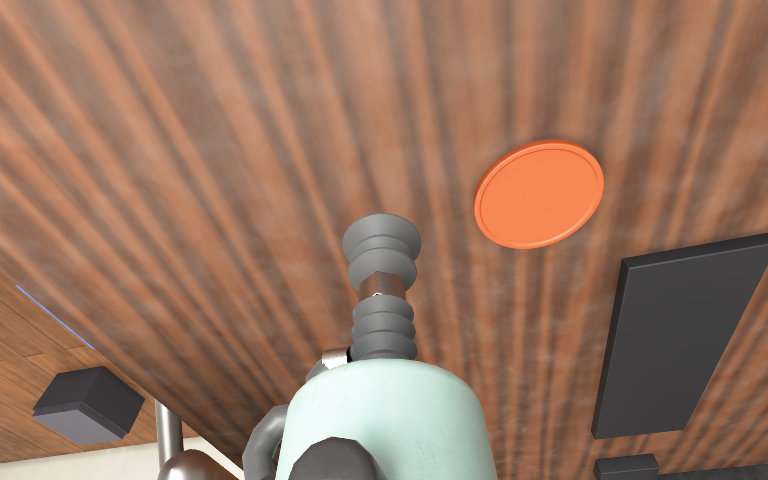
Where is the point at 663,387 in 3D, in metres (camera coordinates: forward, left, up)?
(0.595, -0.422, -0.223)

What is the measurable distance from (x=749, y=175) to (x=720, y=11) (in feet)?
0.573

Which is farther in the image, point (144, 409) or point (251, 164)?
point (144, 409)

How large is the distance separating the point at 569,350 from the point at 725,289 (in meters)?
0.196

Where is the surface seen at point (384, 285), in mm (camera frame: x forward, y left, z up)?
(103, 0, -12)

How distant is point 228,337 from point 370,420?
528mm

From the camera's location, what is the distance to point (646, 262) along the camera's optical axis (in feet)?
1.430

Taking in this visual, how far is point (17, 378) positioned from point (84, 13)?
7.929ft

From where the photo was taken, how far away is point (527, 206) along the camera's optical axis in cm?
39.4

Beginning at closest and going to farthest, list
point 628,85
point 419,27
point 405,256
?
point 405,256, point 419,27, point 628,85

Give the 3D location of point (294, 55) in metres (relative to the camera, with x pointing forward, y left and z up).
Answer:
(0.309, 0.070, 0.145)

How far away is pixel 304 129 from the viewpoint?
1.140ft

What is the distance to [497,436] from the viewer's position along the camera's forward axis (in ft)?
2.408

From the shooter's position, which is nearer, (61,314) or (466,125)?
(466,125)

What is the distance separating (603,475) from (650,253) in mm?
586

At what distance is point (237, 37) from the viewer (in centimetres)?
30.0

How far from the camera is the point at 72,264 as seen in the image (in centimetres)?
44.7

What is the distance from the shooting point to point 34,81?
31.9 centimetres

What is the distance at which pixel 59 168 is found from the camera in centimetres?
36.9

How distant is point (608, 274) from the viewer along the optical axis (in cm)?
46.6

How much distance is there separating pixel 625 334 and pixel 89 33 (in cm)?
64.0

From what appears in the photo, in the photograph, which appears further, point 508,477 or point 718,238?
point 508,477

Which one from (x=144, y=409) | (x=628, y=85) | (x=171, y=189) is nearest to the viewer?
(x=628, y=85)
